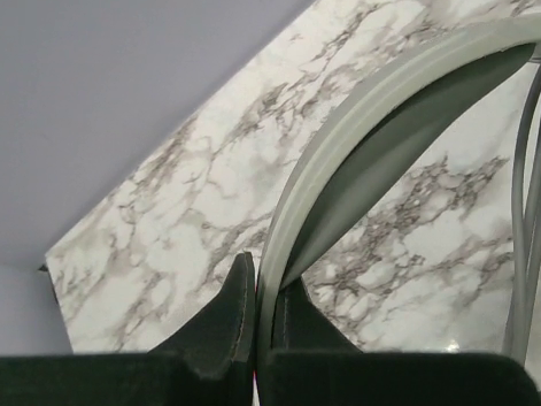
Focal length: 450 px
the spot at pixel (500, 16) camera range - 45.9 cm
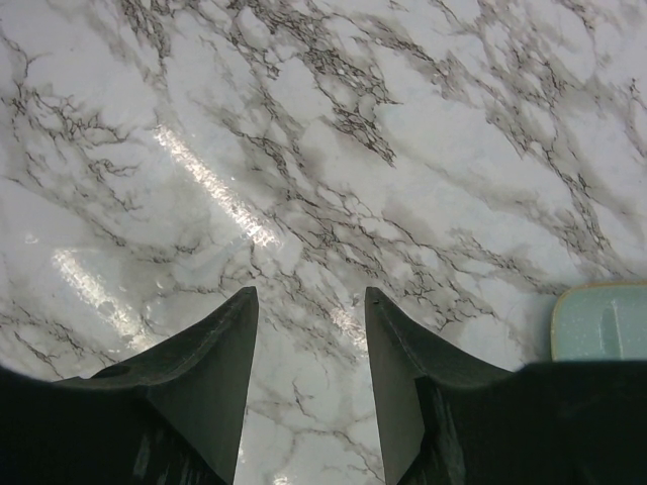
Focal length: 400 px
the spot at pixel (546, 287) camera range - 34.1 cm
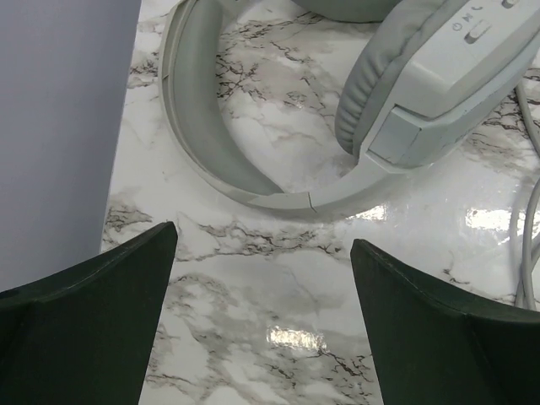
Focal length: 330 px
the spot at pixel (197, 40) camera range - 22.0 cm
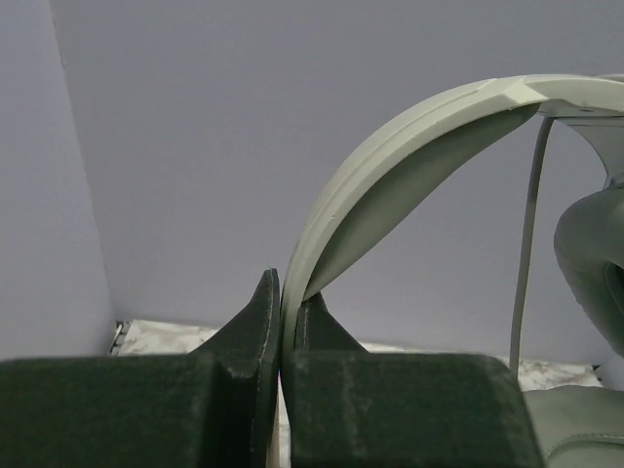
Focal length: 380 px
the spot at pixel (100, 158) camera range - 60.2 cm
